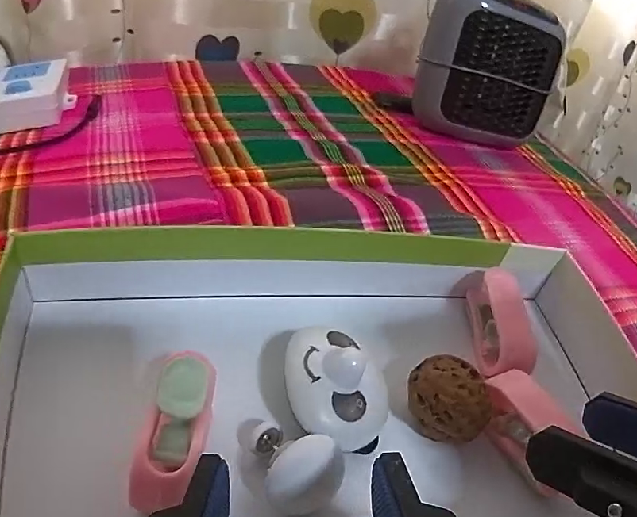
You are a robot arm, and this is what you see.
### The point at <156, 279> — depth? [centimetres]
17.8

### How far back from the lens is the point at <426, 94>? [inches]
14.4

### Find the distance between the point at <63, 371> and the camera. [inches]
5.9

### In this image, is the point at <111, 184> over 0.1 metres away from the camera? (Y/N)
Y.

